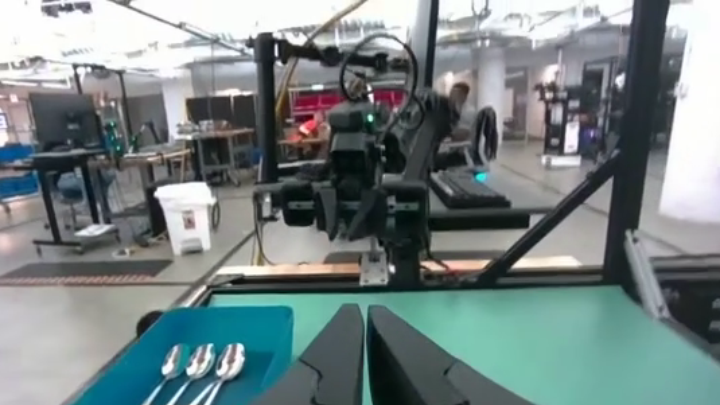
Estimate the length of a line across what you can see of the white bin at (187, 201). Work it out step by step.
Physical size ~ 61.5 cm
Opposite edges: (182, 184), (193, 250)
Size in pixels = sqrt((193 - 182)**2 + (250 - 184)**2) = 67 px
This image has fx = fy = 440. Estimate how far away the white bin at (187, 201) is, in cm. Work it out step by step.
Distance from the camera = focal length * physical size / size in pixels = 440 * 61.5 / 67 = 403.9 cm
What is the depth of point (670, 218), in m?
3.917
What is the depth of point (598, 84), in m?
4.787
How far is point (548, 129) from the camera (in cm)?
493.6
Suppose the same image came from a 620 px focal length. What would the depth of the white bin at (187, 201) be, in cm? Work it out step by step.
Distance from the camera = focal length * physical size / size in pixels = 620 * 61.5 / 67 = 569.1 cm
